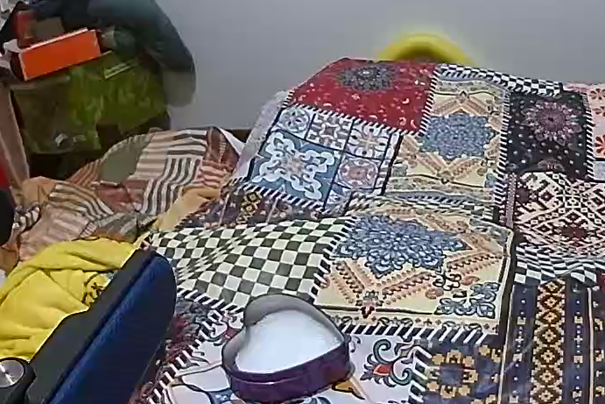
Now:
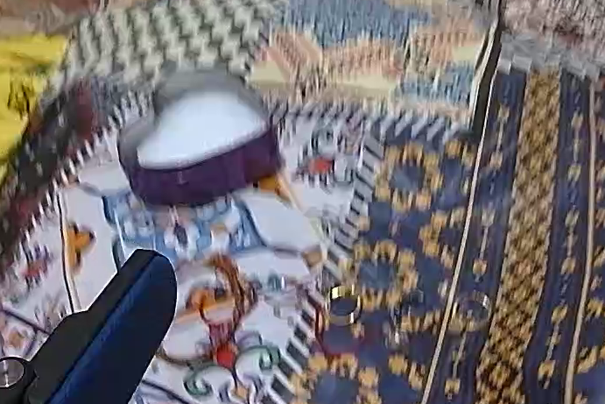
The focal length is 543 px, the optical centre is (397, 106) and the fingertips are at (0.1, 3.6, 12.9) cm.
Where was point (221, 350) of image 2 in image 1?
out of view
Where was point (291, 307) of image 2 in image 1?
out of view
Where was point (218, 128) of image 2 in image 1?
[300, 344]
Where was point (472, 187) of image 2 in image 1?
[500, 378]
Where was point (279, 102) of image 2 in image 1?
[345, 320]
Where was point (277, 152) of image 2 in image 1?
[348, 361]
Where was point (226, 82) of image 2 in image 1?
[300, 305]
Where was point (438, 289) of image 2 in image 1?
out of view
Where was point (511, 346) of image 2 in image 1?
out of view
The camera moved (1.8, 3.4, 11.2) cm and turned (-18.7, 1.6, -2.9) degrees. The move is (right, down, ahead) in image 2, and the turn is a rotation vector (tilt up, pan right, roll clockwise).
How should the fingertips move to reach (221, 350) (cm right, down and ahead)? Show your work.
Match in image 1: out of view, so can't triangulate
Depth: about 23.5 cm
Right of the camera: about -8.6 cm
Down from the camera: about 11.8 cm
Offset = (right, down, depth) - fingertips = (-8.6, 11.8, 23.5) - (0.1, 3.6, 12.9) = (-8.7, 8.2, 10.6) cm
Between the fingers? no
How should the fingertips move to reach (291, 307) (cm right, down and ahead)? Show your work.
Match in image 1: out of view, so can't triangulate
Depth: about 25.9 cm
Right of the camera: about -5.4 cm
Down from the camera: about 10.2 cm
Offset = (right, down, depth) - fingertips = (-5.4, 10.2, 25.9) - (0.1, 3.6, 12.9) = (-5.5, 6.6, 13.0) cm
Between the fingers? no
